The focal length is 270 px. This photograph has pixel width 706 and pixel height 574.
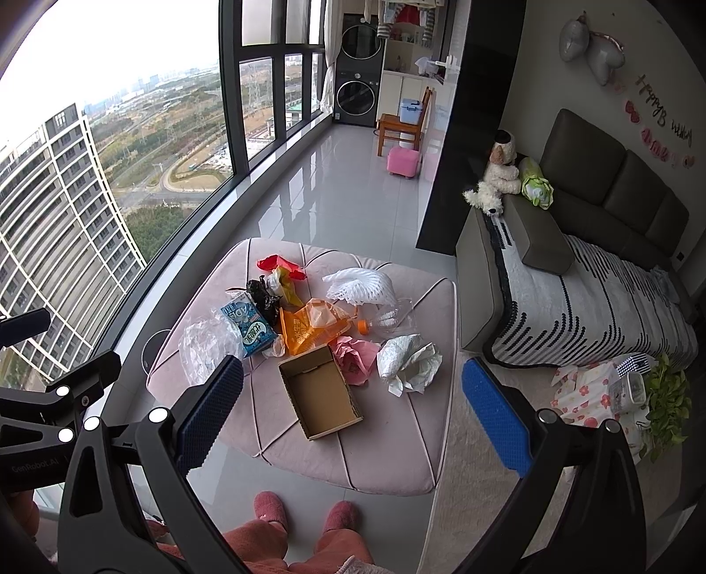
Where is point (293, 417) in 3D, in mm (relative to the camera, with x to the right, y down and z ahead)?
(-116, 257, 480)

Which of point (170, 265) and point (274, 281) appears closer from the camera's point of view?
point (274, 281)

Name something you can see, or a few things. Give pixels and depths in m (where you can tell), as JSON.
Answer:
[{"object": "black bag", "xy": [264, 298], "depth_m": 0.606}, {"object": "pink stool", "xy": [404, 160], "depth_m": 2.197}, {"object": "open brown cardboard box", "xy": [319, 395], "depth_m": 0.515}, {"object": "orange bag", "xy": [308, 326], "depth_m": 0.585}, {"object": "grey sofa", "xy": [618, 212]}, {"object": "pink cushioned ottoman", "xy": [397, 463], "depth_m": 0.427}]

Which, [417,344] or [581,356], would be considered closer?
[417,344]

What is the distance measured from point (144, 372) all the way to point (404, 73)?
375.7 centimetres

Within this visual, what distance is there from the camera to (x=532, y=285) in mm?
1009

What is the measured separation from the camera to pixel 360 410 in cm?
49.5

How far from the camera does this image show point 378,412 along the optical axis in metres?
0.494

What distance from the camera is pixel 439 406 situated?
50.1 centimetres

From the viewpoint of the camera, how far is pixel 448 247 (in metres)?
1.644

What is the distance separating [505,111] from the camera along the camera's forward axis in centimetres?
111.1

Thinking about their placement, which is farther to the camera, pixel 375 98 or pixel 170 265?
pixel 375 98

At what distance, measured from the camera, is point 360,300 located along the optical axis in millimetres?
596

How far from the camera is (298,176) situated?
7.489ft

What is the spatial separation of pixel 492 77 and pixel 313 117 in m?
2.570

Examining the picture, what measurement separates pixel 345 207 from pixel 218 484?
190.4 centimetres

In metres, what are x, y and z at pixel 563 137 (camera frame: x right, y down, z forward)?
(1.186, -0.835, 1.013)

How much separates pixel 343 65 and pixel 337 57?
0.450 feet
